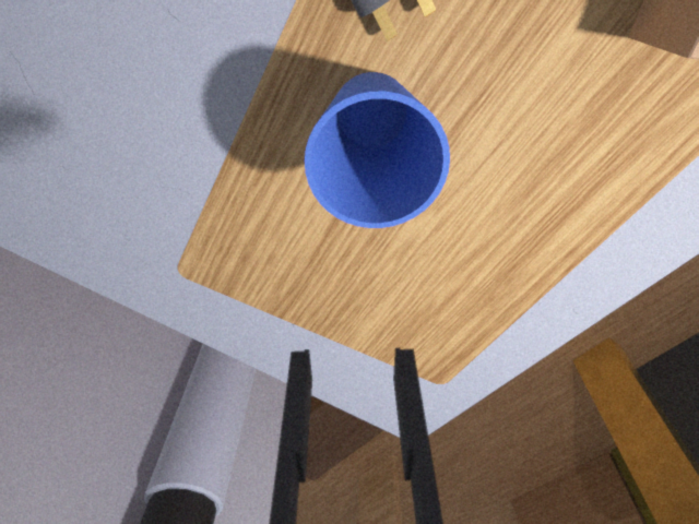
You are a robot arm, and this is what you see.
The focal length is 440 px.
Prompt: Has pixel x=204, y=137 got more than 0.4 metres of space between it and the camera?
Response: No.

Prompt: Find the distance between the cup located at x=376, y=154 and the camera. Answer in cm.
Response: 27.3

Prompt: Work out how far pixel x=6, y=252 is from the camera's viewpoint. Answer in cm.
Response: 61.8

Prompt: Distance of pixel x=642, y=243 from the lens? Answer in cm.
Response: 32.4

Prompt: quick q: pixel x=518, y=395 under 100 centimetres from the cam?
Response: No.

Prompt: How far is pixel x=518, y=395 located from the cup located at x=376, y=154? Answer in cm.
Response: 180.0

